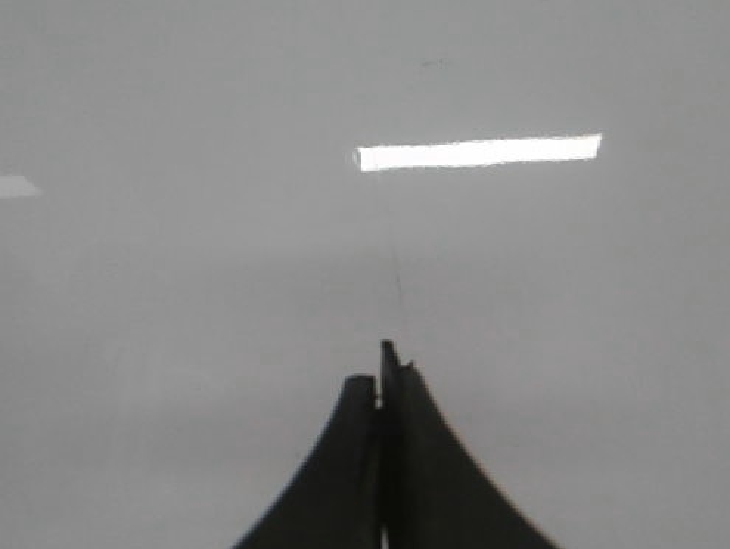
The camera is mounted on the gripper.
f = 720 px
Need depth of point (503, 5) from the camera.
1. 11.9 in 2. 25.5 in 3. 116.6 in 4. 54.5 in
1

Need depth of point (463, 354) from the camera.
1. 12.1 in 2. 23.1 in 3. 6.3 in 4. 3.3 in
1

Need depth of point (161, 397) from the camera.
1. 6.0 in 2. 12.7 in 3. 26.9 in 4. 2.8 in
2

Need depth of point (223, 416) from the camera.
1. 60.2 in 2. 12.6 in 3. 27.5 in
2

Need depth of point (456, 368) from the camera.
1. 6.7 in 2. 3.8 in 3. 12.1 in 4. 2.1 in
3

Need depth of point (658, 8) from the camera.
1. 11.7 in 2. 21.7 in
1

